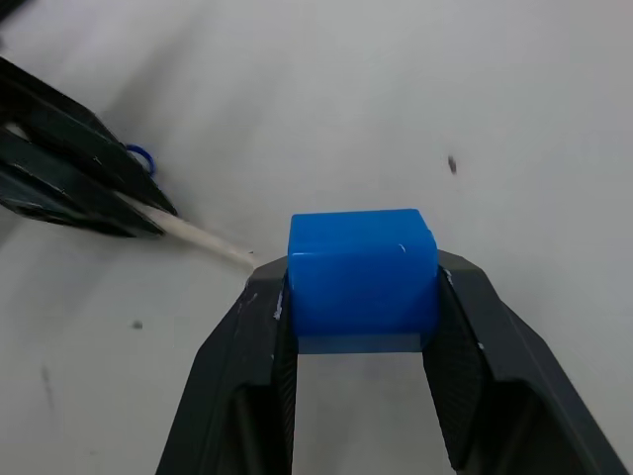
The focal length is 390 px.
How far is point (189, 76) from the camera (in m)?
0.18
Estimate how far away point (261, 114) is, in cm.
16.7
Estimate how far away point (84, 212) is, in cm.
11.8
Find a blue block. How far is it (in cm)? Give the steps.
Pixel: (361, 264)
Edge pixels: (289, 283), (437, 279)
Apparent size = √((437 − 289)² + (283 − 279)²) = 148 px
True size ≈ 2.9 cm
Depth = focal length × true size / apparent size = 390 × 2.9 / 148 = 7.6 cm
